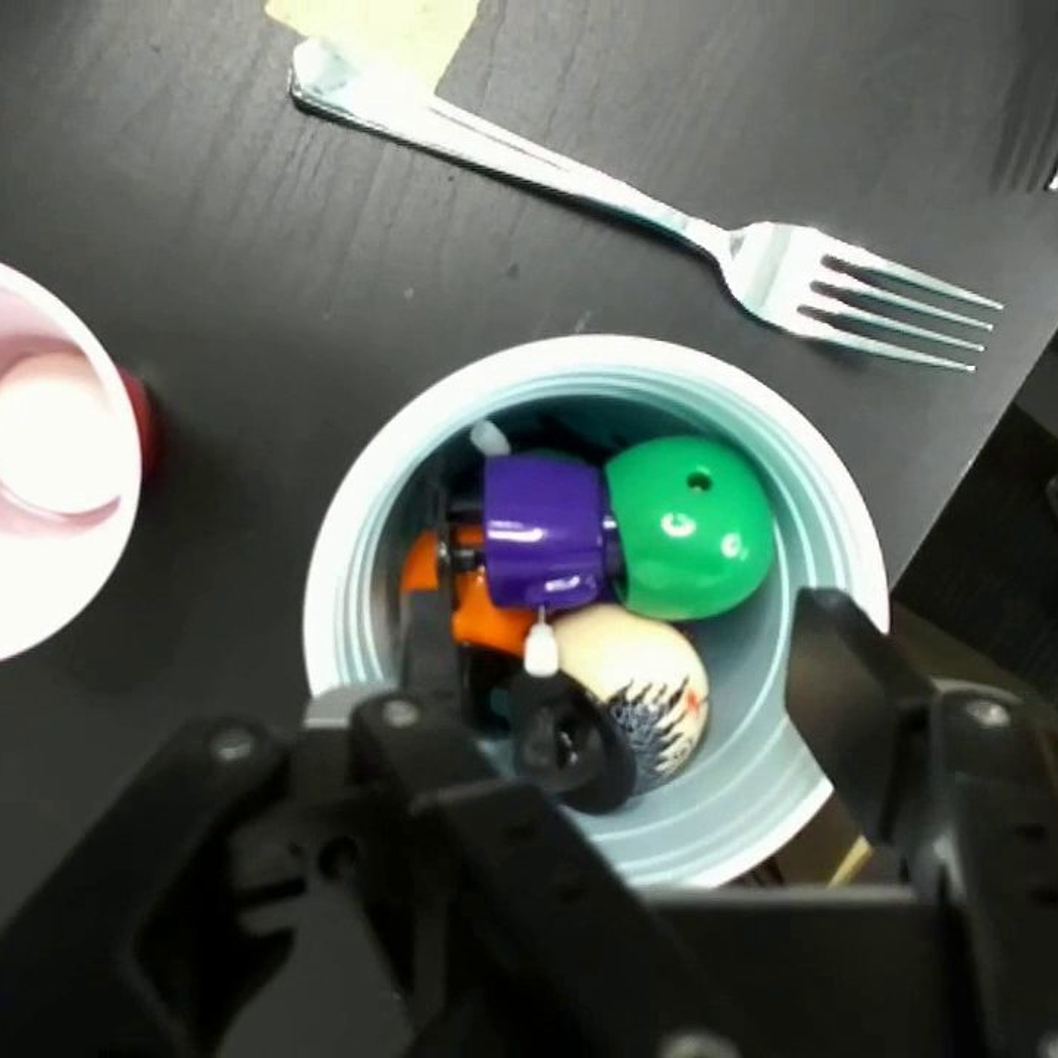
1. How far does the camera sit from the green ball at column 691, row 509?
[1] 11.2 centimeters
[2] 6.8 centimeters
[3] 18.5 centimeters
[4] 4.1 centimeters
3
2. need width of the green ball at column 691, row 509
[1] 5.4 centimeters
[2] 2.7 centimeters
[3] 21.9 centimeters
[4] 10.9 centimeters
2
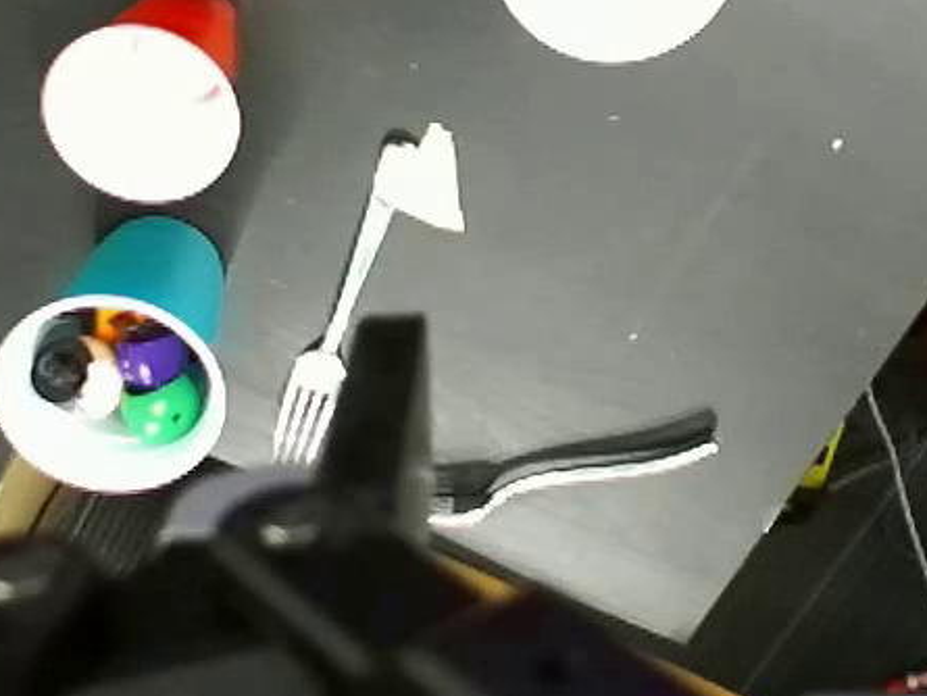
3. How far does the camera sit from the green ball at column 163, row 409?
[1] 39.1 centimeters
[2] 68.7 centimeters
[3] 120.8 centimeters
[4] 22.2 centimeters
2
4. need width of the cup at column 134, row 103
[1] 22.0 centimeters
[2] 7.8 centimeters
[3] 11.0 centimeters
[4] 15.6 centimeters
2
